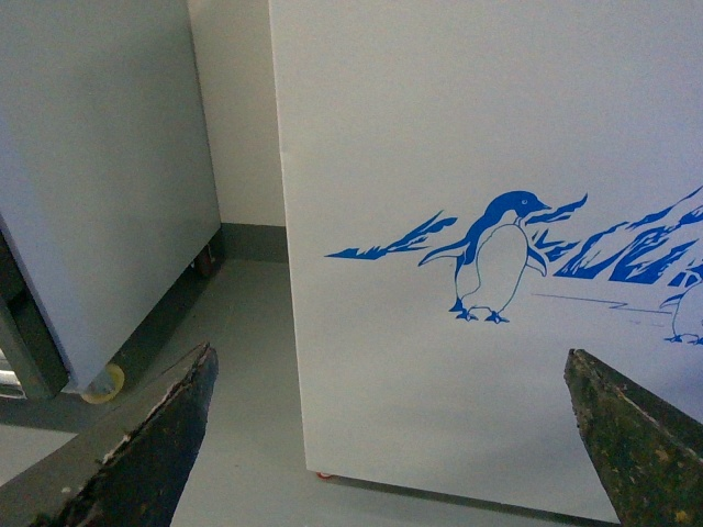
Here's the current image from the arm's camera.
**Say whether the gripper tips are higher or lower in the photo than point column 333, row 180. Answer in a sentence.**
The gripper tips are lower in the photo.

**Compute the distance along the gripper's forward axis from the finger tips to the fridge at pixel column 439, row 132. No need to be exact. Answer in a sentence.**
Counting only the direction the gripper points, the fridge at pixel column 439, row 132 is ahead of the jaw tips by 26 centimeters.

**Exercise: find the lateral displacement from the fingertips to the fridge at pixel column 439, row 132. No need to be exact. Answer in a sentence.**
Laterally, the fridge at pixel column 439, row 132 lies away from the gripper tips by 6 centimeters to the right.

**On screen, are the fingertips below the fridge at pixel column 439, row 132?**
Yes.

